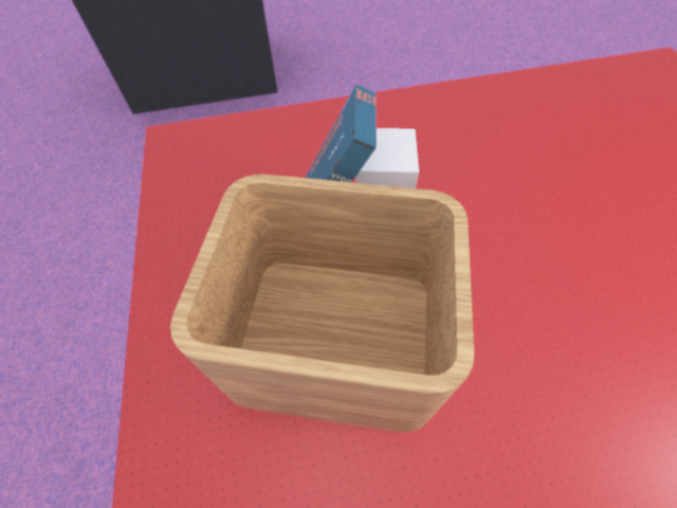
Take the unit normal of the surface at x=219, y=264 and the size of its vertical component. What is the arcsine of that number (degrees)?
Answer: About 0°
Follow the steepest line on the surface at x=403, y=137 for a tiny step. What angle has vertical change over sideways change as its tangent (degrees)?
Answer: About 0°
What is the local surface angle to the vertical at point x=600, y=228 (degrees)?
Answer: About 90°
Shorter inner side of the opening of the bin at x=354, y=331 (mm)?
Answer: About 122 mm
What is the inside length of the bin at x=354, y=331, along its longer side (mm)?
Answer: About 151 mm
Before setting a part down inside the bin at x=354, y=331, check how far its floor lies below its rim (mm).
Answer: About 107 mm
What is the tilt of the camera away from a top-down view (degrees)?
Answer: About 34°
